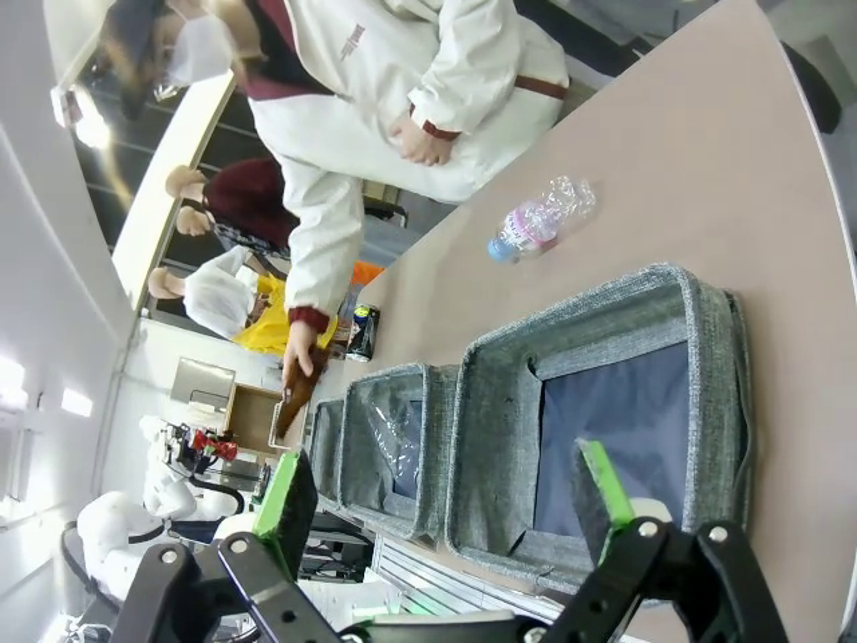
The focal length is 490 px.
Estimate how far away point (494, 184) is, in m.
0.757
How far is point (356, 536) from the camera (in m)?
2.403
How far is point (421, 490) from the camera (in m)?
0.550
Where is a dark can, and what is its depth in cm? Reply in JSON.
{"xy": [367, 315], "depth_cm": 113.0}
